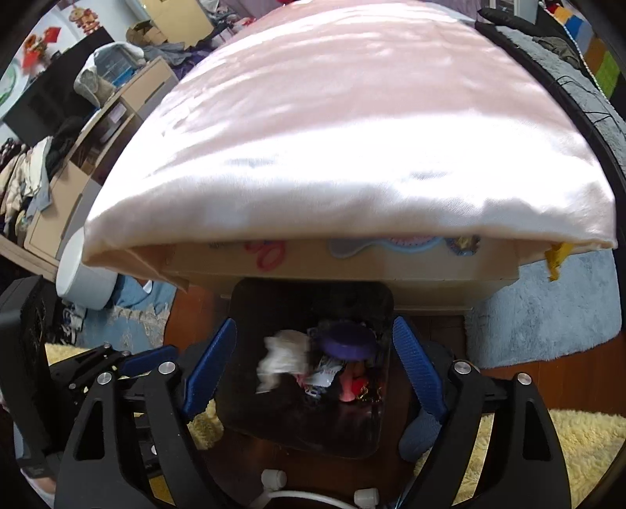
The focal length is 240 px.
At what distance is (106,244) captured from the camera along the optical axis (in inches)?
7.69

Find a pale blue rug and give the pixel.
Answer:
(548,305)

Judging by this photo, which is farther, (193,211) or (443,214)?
(193,211)

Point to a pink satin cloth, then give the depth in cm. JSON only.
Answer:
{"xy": [333, 137], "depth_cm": 11.8}

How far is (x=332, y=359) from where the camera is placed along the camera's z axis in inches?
13.77

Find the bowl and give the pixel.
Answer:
[346, 343]

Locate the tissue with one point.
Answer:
[282, 354]

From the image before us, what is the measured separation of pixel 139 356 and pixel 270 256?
18.9 centimetres

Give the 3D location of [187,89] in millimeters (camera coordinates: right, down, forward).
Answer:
(-198, -267, 274)

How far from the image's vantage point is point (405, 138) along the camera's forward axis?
0.104 m

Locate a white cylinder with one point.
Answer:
(82, 274)

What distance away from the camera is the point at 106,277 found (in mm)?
675

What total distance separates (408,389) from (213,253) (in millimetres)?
408

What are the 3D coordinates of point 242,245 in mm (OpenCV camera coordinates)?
(-92, -16, 309)

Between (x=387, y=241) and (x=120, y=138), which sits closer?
(x=387, y=241)

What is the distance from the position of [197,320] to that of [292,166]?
0.583 metres

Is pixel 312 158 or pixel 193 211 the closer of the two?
pixel 312 158

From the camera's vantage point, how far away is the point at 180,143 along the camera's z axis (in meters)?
0.183

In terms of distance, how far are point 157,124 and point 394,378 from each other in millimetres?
567

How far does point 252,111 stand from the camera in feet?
0.533

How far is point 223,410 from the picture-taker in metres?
0.243

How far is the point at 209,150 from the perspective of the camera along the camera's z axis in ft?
0.502
